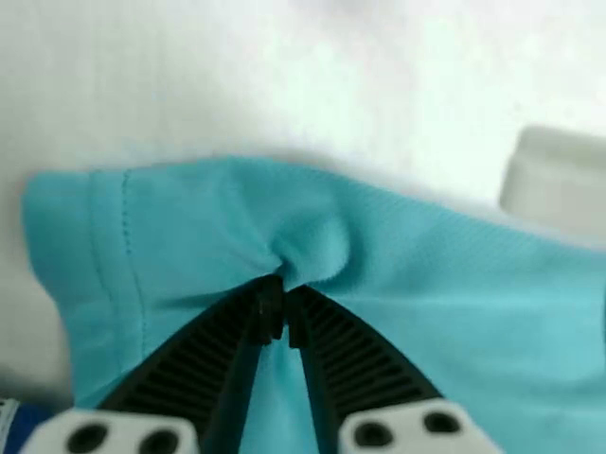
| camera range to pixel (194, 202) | 5 in. |
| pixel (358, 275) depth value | 5 in. |
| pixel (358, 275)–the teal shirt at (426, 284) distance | 1 in. |
